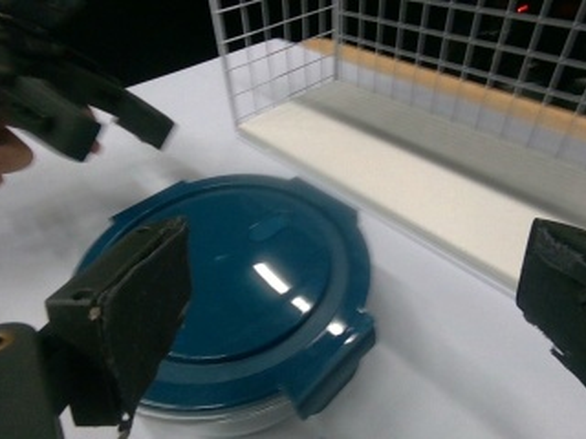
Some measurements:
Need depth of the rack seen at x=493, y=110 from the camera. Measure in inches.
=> In this image, the depth of the rack seen at x=493, y=110 is roughly 15.9 in.
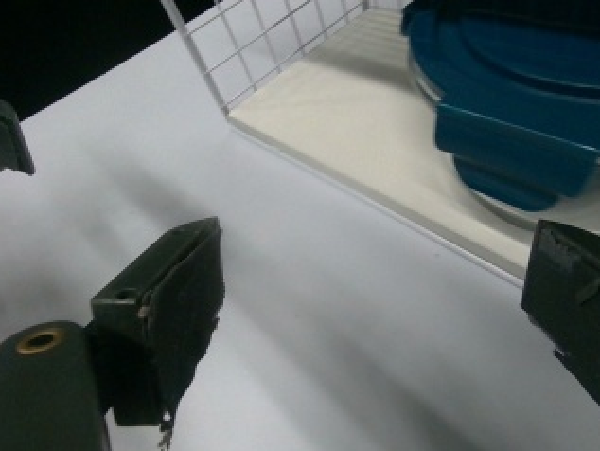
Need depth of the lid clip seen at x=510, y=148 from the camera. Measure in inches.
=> In this image, the depth of the lid clip seen at x=510, y=148 is roughly 4.6 in.
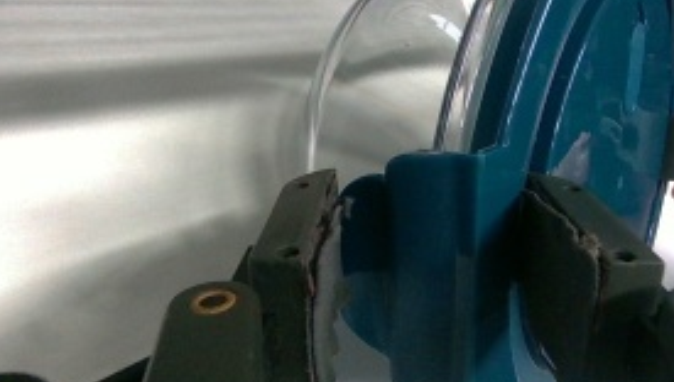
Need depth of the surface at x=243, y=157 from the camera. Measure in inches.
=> In this image, the depth of the surface at x=243, y=157 is roughly 7.0 in.
